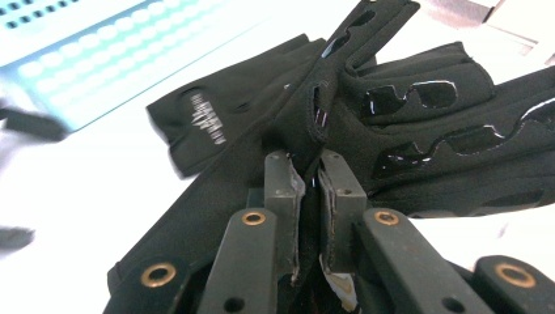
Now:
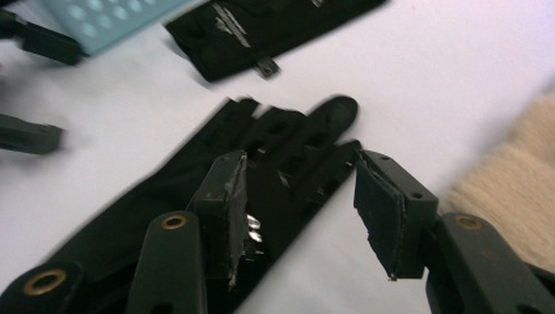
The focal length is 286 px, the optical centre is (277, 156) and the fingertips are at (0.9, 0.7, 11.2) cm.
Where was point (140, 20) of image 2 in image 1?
[124, 96]
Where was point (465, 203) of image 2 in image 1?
out of view
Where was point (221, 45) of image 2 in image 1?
[196, 141]
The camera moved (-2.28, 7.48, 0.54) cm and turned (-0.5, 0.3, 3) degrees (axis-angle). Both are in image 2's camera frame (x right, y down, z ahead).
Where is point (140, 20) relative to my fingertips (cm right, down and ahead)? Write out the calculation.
Same point in image 1: (124, 96)
Lens distortion: small
With the camera's turn undone = (124, 96) rotated by (0.5, -0.3, -3) degrees = (119, 101)
Parallax in y = 101 - 20 = 81 px
Pixels from centre = 101 - 156 = -55 px
Depth = (focal length * move down - pixels from centre * move ahead) / parallax = (286 * 7.48 - (-55) * 0.54) / 81 = (2139.28 - (-29.7)) / 81 = 2168.98 / 81 = 26.8 cm
Right of the camera: about -12.9 cm
Down from the camera: about -13.0 cm
From the fingertips = (right, down, depth) - fingertips = (-12.9, -13.0, 26.8) - (0.9, 0.7, 11.2) = (-13.8, -13.7, 15.6) cm
Between the fingers? no
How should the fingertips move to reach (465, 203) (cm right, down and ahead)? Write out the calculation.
Same point in image 1: out of view, so can't triangulate
Depth by eye: about 13.8 cm
Right of the camera = (x - centre x) * depth / focal length = (465 - 277) * 13.8 / 286 = 9.1 cm
Down from the camera = (y - centre y) * depth / focal length = (203 - 156) * 13.8 / 286 = 2.3 cm
From the fingertips = (right, down, depth) - fingertips = (9.1, 2.3, 13.8) - (0.9, 0.7, 11.2) = (8.2, 1.6, 2.6) cm
Between the fingers? no
